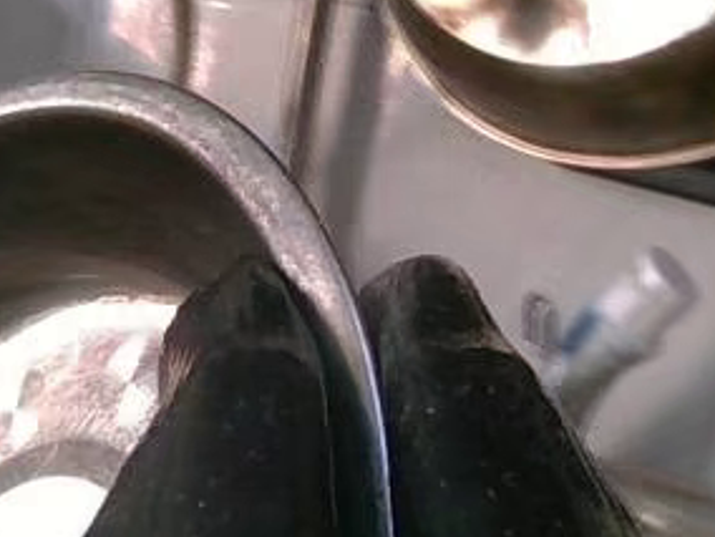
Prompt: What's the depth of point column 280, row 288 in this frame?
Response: It's about 3.5 inches away.

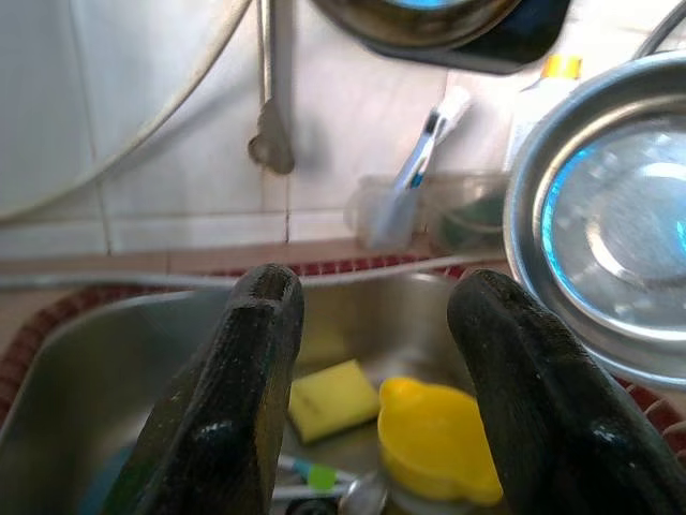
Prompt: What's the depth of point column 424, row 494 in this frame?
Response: It's about 13.8 inches away.

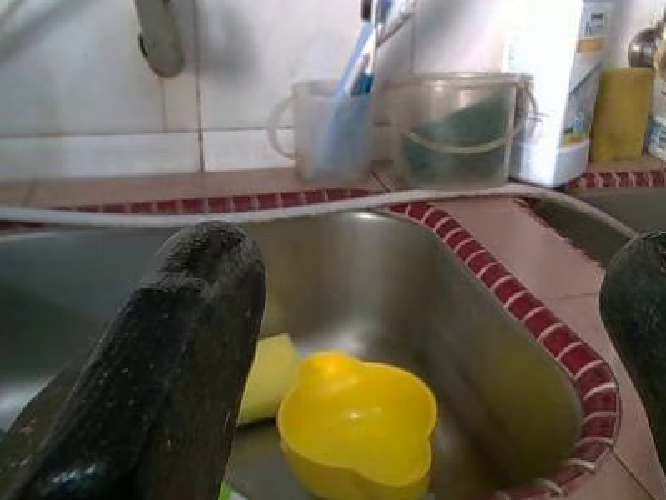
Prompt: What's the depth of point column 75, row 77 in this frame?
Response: It's about 20.7 inches away.

